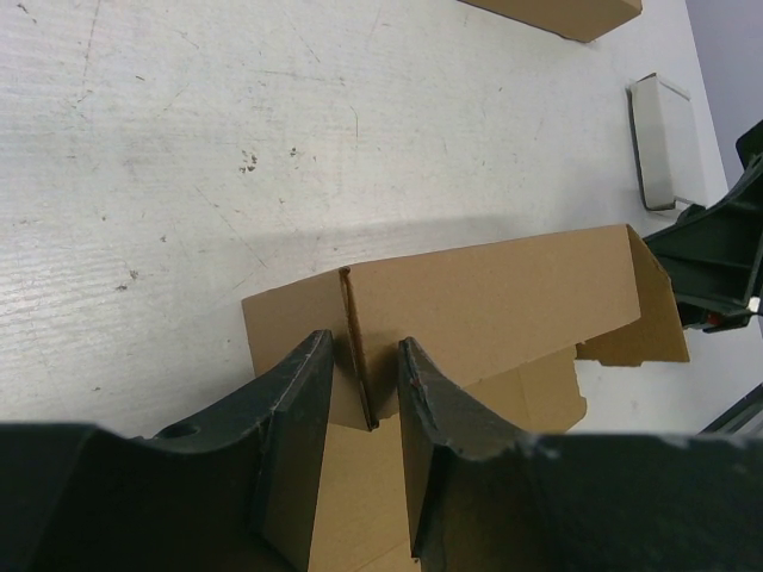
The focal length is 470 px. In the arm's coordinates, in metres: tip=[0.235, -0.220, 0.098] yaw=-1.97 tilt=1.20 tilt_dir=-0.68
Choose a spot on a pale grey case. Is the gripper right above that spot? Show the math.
Pale grey case: pixel (662, 143)
Where the gripper would land: (363, 345)
Offset right in the picture ≈ 0.366 m
Offset up in the picture ≈ 0.222 m
Picture right, in the arm's axes = (cos(yaw), sin(yaw)) = (cos(-1.97), sin(-1.97)) = (-0.389, -0.921)
Picture up, in the arm's axes = (-sin(yaw), cos(yaw)) = (0.921, -0.389)
Move = offset right × picture right + offset up × picture up = 0.366 × (-0.389, -0.921) + 0.222 × (0.921, -0.389) = (0.062, -0.423) m
Goal = tip + move = (0.235, -0.220) + (0.062, -0.423) = (0.297, -0.643) m
Length of the move = √(0.062² + (-0.423)²) = 0.428 m
Lined up (within 0.02 m)? 0.428 ≥ 0.02, so no
